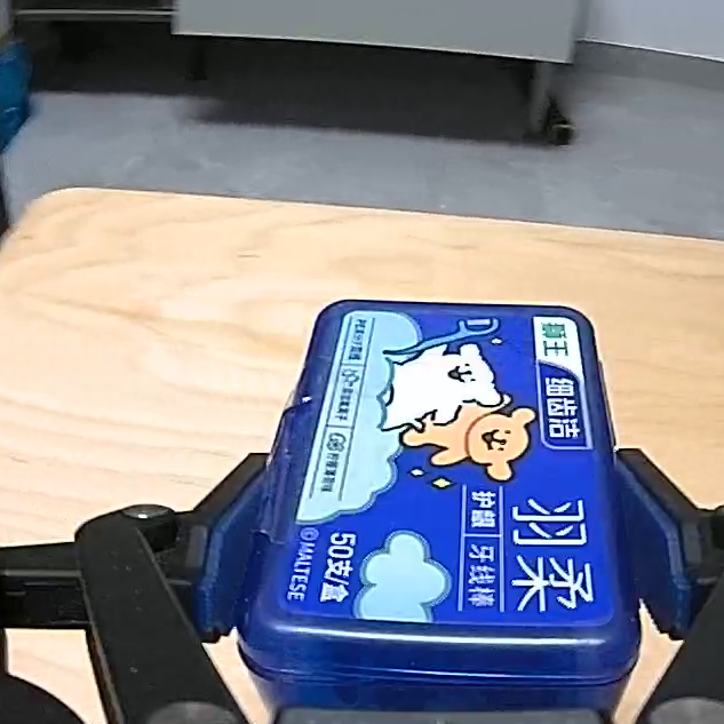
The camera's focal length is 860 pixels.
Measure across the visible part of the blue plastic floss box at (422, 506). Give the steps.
Real size ≈ 5.6 cm
Opposite edges: (266, 501), (619, 513)
Apparent size = √((619 - 266)² + (513 - 501)²) = 353 px
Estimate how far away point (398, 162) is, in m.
1.323
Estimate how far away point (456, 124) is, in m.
1.460
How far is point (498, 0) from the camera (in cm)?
120.3
